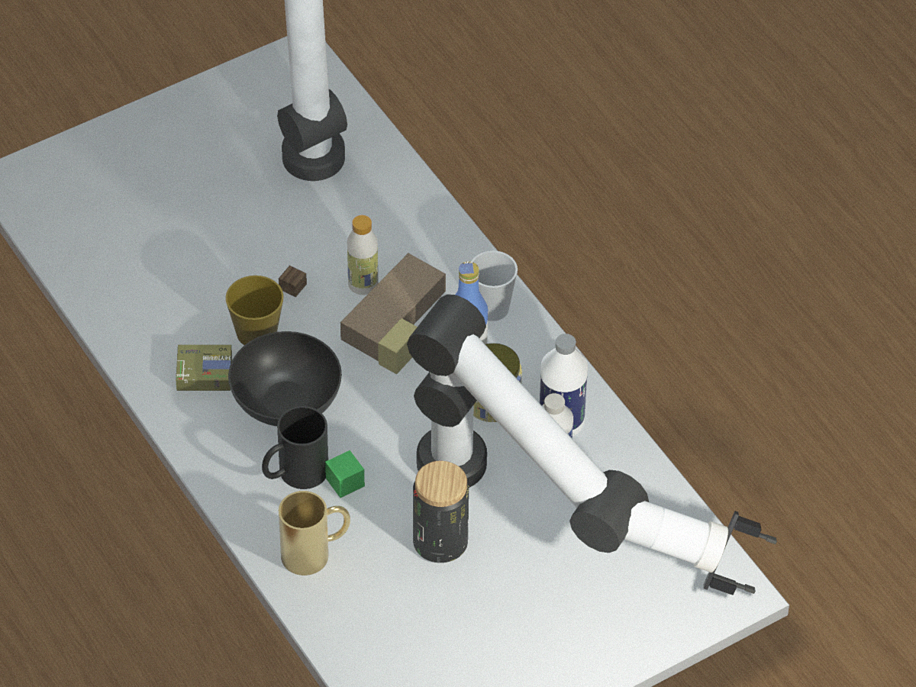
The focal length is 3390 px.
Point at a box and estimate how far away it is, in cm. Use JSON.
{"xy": [203, 367], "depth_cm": 518.8}
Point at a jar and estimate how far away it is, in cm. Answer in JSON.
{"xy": [440, 511], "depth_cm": 488.7}
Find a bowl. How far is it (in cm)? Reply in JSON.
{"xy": [284, 375], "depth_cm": 520.7}
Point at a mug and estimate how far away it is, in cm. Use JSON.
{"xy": [300, 448], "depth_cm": 499.8}
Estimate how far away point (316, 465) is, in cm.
504.0
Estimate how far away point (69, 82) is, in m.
6.611
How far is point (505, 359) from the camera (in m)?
5.113
